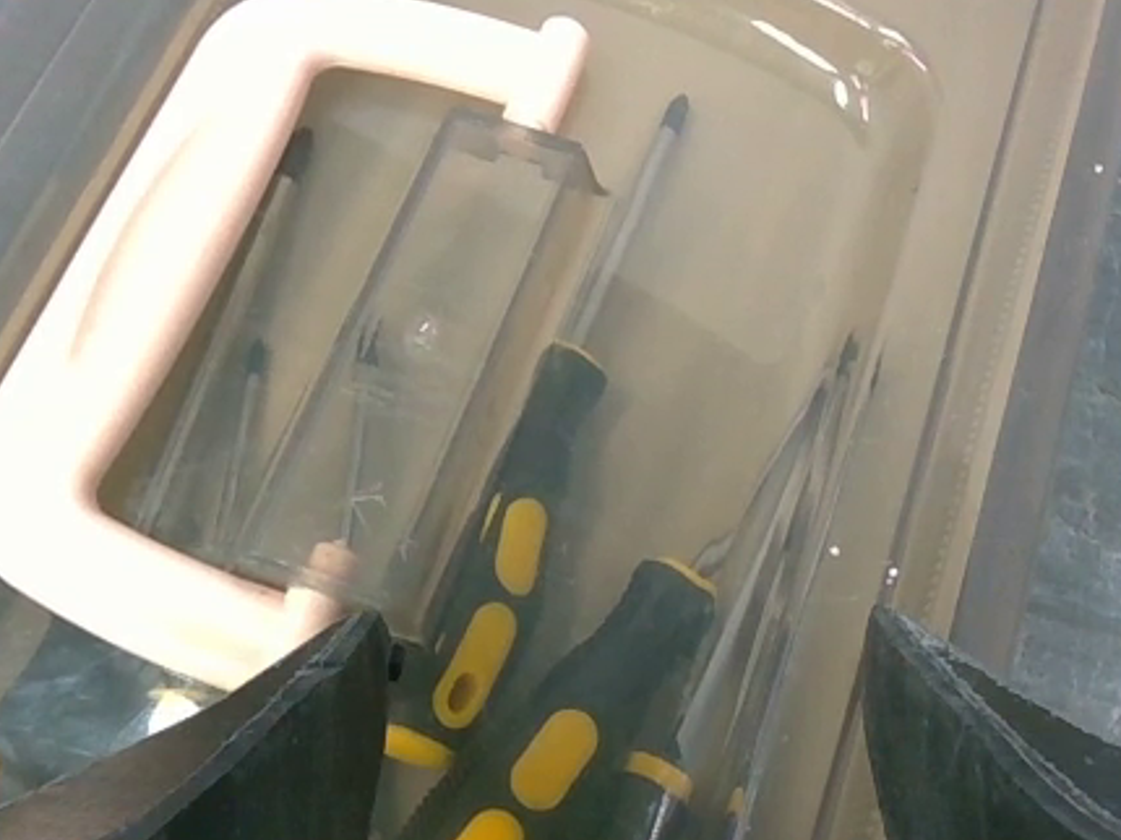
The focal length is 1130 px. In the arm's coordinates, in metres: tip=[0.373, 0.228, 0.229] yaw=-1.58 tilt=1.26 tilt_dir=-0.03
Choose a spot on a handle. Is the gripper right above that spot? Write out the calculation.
Handle: pixel (95, 376)
Going straight down, the gripper lands at: (618, 671)
Error right in the picture: about -0.076 m
Error up in the picture: about 0.039 m
Picture right, in the arm's axes = (cos(yaw), sin(yaw)) = (cos(-1.58), sin(-1.58)) = (-0.009, -1.000)
Picture up, in the arm's axes = (-sin(yaw), cos(yaw)) = (1.000, -0.009)
Move = error right * picture right + error up * picture up = -0.076 * (-0.009, -1.000) + 0.039 * (1.000, -0.009) = (0.040, 0.076) m
Goal = tip + move = (0.373, 0.228) + (0.040, 0.076) = (0.413, 0.304) m
Length of the move = sqrt(0.040^2 + 0.076^2) = 0.086 m
Lined up (within 0.02 m)? 0.086 >= 0.02, so no
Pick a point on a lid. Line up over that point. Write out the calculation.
Lid: pixel (994, 270)
Going straight down, the gripper lands at: (618, 671)
Error right in the picture: about 0.062 m
Error up in the picture: about 0.068 m
Picture right, in the arm's axes = (cos(yaw), sin(yaw)) = (cos(-1.58), sin(-1.58)) = (-0.009, -1.000)
Picture up, in the arm's axes = (-sin(yaw), cos(yaw)) = (1.000, -0.009)
Move = error right * picture right + error up * picture up = 0.062 * (-0.009, -1.000) + 0.068 * (1.000, -0.009) = (0.067, -0.063) m
Goal = tip + move = (0.373, 0.228) + (0.067, -0.063) = (0.440, 0.165) m
Length of the move = sqrt(0.067^2 + (-0.063)^2) = 0.092 m
Lined up before the move (within 0.02 m)? 0.092 >= 0.02, so no
